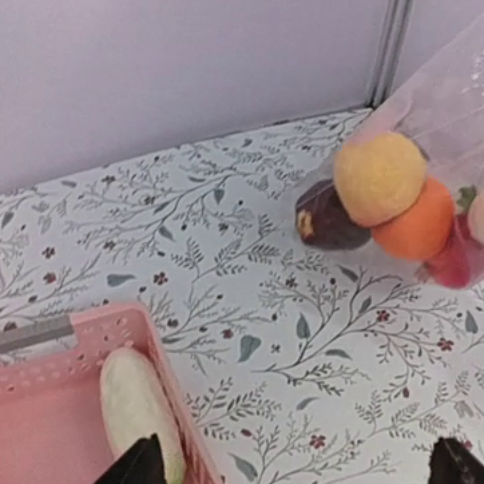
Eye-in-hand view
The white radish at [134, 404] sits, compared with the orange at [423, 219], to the left in the photo.
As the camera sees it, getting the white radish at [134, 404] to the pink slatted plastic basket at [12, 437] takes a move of 0.123 meters left, 0.048 meters down and 0.002 meters forward.
